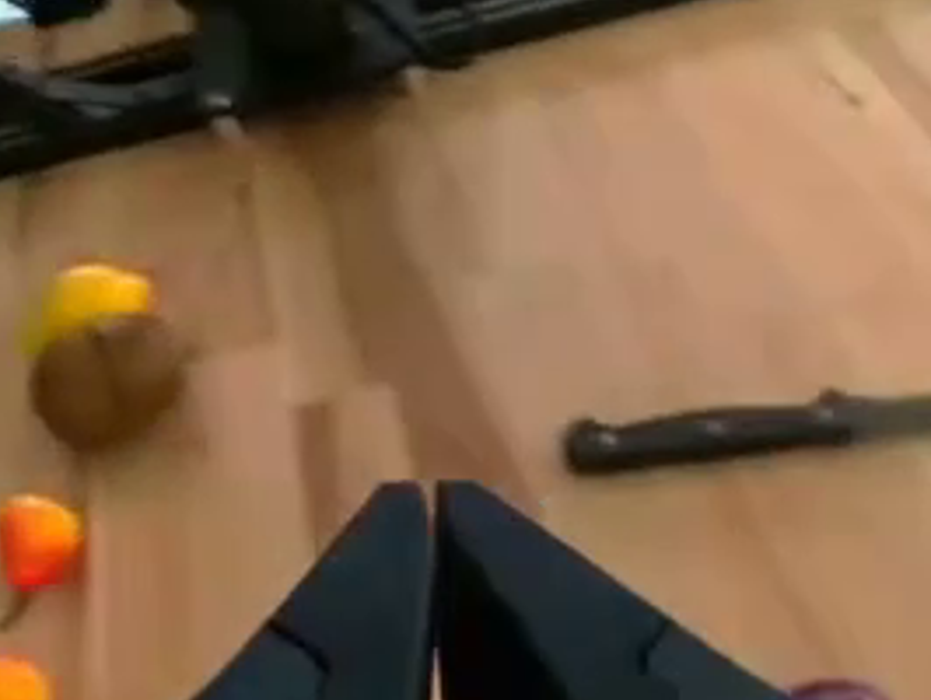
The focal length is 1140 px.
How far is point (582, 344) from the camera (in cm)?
47.6
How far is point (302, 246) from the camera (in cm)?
55.5
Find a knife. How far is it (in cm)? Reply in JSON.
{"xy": [848, 418], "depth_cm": 41.7}
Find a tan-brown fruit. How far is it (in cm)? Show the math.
Pixel: (110, 365)
Opposite edges: (46, 420), (177, 332)
Apparent size = √((177 - 46)² + (420 - 332)²) = 158 px
True size ≈ 6.5 cm
Distance from the camera = focal length · true size / apparent size = 1140 · 6.5 / 158 = 46.9 cm
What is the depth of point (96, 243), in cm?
58.7
